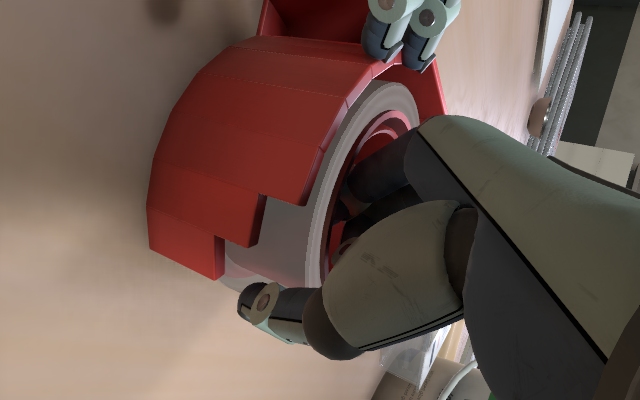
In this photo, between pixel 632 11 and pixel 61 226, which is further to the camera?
pixel 632 11

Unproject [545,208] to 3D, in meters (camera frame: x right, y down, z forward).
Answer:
(0.036, 0.001, 0.068)

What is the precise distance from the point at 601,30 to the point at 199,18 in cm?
463.1

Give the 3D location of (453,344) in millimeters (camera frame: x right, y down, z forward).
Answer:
(281, 304, 885)

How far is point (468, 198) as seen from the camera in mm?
83

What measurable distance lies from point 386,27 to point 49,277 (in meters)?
0.117

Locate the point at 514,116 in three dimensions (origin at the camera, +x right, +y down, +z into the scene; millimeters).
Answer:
(379, -163, 820)

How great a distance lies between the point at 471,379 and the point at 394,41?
0.452 meters

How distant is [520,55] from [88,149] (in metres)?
0.727

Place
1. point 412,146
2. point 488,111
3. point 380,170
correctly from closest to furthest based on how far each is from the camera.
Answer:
point 412,146
point 380,170
point 488,111

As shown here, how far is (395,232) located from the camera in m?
0.084

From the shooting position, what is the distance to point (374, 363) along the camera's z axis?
1.433 feet

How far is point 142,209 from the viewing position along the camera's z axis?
139mm

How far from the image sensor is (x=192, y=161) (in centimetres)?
12.8

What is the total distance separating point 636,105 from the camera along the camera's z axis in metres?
3.393

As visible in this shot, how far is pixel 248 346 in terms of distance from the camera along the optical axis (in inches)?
8.59

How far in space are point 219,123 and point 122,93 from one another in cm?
2.9

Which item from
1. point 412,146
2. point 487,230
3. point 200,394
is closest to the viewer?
point 487,230

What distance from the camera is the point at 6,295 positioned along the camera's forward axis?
4.33 inches

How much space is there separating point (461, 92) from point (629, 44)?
4.208 m

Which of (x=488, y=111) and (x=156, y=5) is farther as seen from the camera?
(x=488, y=111)

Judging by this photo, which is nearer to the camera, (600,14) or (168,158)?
(168,158)

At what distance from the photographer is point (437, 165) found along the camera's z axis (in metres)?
0.098
